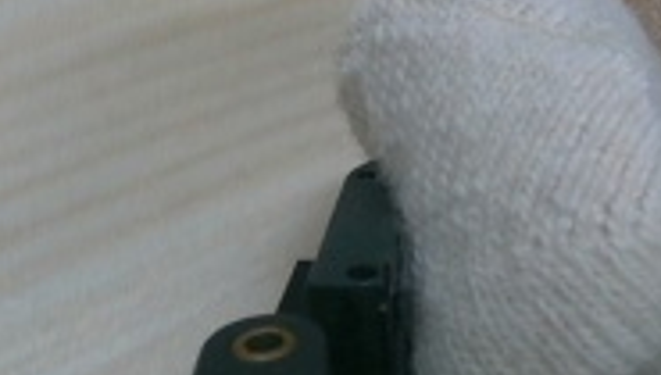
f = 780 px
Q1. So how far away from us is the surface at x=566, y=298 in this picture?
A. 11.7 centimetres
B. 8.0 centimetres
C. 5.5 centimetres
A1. B

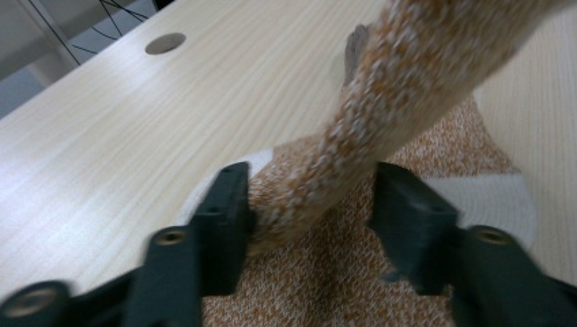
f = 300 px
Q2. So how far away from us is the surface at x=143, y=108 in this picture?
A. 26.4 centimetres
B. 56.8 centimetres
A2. A

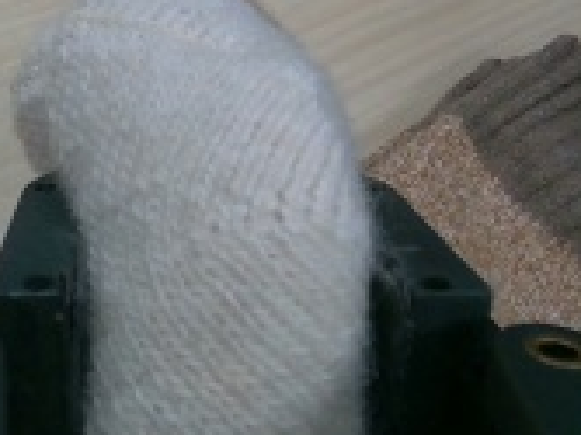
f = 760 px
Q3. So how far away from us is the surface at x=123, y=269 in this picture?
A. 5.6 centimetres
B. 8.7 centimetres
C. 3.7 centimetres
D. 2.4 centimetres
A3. B

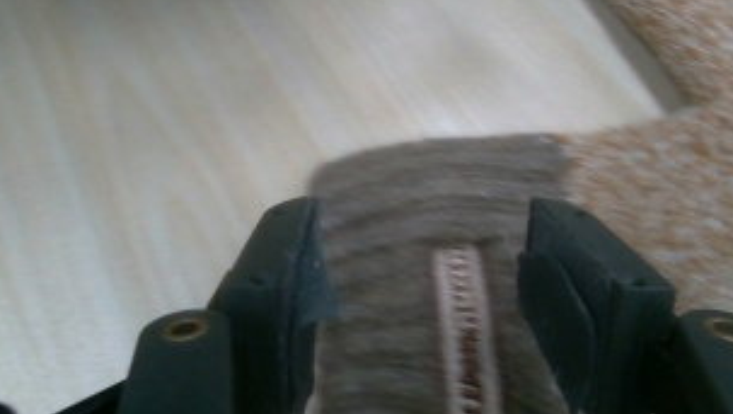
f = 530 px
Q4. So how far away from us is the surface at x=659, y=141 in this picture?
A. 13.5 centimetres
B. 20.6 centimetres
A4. A

